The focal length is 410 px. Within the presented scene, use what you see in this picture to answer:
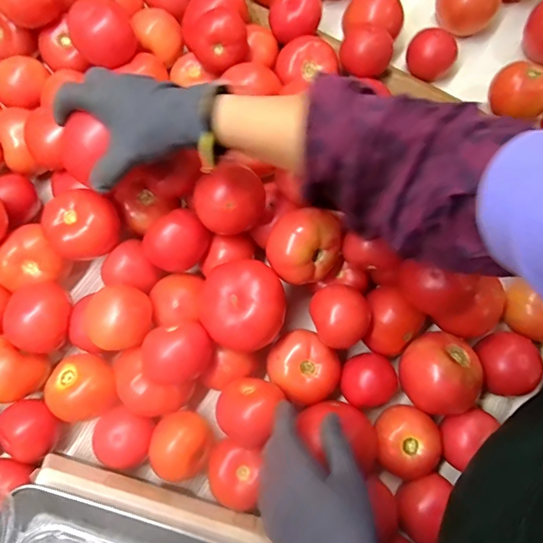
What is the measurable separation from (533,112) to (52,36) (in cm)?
62.1

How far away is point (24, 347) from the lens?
0.429 metres

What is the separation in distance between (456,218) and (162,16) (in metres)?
0.482

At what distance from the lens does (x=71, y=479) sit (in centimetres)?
38.7

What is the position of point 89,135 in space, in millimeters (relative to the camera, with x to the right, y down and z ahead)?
(-165, -124, 373)

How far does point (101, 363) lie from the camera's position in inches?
17.80

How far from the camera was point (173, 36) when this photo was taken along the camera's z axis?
1.768 ft

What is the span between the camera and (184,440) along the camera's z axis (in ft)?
1.352

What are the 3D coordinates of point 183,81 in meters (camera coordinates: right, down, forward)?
(-0.112, -0.243, 0.524)

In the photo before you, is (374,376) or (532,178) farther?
(374,376)

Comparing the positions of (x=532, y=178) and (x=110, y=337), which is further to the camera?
(x=110, y=337)

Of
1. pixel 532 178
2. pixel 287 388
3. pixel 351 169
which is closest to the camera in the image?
pixel 532 178

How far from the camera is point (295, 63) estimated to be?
0.510 metres

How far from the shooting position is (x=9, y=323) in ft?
1.394

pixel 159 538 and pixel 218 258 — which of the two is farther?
pixel 218 258

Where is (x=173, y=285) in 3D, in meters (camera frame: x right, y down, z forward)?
(-0.108, 0.015, 0.454)

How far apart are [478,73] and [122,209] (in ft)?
1.767

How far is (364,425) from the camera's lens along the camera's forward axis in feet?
1.427

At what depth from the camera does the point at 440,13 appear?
1.950ft

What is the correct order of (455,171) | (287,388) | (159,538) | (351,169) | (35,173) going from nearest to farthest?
(455,171) → (351,169) → (159,538) → (287,388) → (35,173)

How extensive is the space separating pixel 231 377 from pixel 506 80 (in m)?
0.496

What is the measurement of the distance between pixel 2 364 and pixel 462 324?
492 millimetres

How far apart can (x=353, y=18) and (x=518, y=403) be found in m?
0.519
